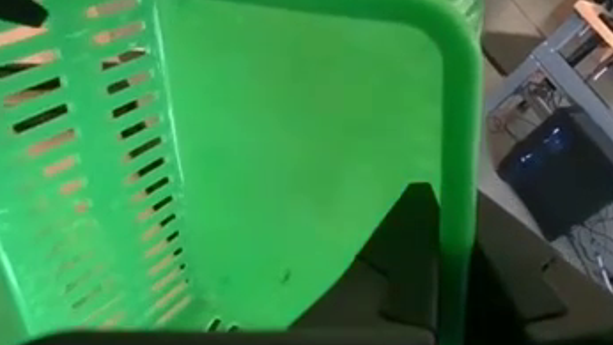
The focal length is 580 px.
Q: Tell me the distance between the camera and the spot at <410, 9>. (in millimeters) Reply in plain English.
A: Approximately 70 millimeters.
Q: Tell me the distance between the camera and the spot at <27, 153>. (in millimeters) Reply in plain English.
A: Approximately 152 millimeters.
Q: Tell me the distance between the camera and the spot at <124, 61>. (in millimeters) Reply in plain English.
A: Approximately 170 millimeters.
Q: Tell me the distance between the camera and the spot at <248, 232>. (in millimeters) Reply in plain English.
A: Approximately 205 millimeters.
